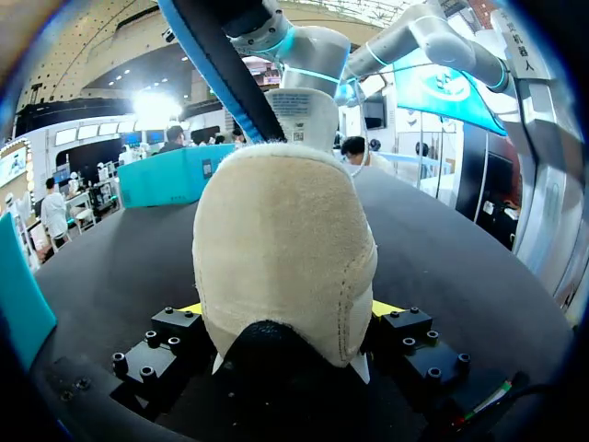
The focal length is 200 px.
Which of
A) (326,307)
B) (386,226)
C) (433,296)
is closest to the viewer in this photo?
(326,307)

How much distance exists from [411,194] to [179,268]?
0.55 metres

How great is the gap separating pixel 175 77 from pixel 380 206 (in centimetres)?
801.6

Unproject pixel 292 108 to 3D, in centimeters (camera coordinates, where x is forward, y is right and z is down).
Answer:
(13.9, 0.0, -9.6)

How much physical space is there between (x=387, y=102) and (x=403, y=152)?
1634 mm

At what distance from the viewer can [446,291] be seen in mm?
141

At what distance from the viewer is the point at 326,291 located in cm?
5.4

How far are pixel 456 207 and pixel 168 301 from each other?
7.000 ft

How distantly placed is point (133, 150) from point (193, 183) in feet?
19.95

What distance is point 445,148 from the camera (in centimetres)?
212.7

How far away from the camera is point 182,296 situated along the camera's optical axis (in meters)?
0.16

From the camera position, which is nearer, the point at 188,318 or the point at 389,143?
the point at 188,318

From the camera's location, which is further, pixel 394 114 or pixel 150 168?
pixel 394 114

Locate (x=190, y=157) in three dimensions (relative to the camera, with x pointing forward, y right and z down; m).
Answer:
(0.409, -0.251, -0.168)

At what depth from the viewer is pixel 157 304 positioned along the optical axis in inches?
5.62

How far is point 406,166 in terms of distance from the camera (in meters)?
3.65

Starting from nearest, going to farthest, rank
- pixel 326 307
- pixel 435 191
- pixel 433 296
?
1. pixel 326 307
2. pixel 433 296
3. pixel 435 191

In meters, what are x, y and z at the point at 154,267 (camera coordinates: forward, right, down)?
(0.197, -0.174, 0.053)

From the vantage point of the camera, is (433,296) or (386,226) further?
(386,226)

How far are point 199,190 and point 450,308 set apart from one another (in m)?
0.55

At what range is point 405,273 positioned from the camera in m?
0.18

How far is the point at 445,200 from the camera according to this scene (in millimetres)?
1481

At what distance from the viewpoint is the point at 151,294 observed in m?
0.15
